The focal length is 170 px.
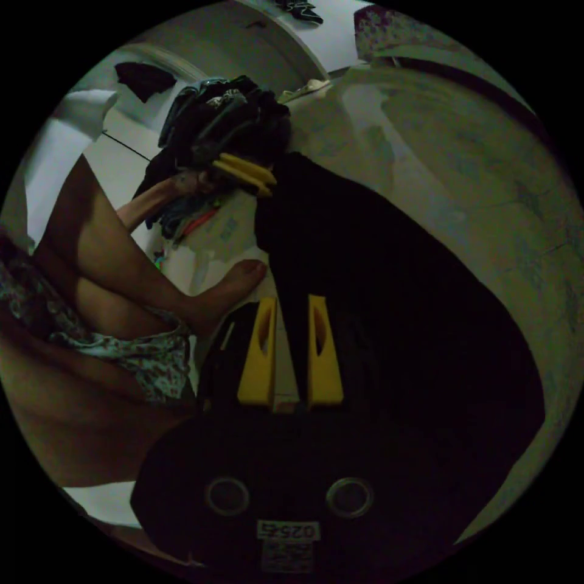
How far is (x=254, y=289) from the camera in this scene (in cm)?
48.3

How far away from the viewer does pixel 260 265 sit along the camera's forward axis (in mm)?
481

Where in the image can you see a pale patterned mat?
(486, 152)

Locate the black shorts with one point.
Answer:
(389, 292)
